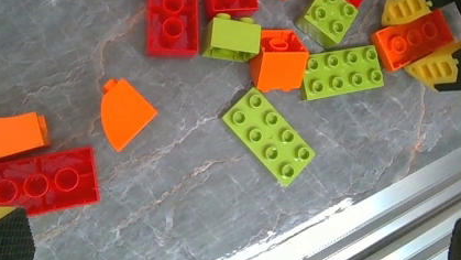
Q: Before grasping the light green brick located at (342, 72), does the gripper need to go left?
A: no
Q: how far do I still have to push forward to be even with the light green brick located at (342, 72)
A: 21.3 cm
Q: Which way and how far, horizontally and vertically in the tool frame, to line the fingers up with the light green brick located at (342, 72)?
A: 7.3 cm to the right, 6.6 cm down
